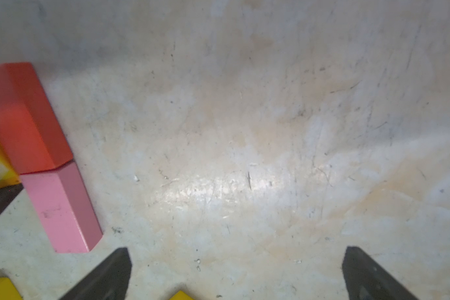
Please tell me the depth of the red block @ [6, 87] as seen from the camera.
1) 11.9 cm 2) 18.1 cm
1)
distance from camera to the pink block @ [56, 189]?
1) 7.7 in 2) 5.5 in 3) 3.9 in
2)
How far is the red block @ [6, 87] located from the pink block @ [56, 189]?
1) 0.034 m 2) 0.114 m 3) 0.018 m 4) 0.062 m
4)
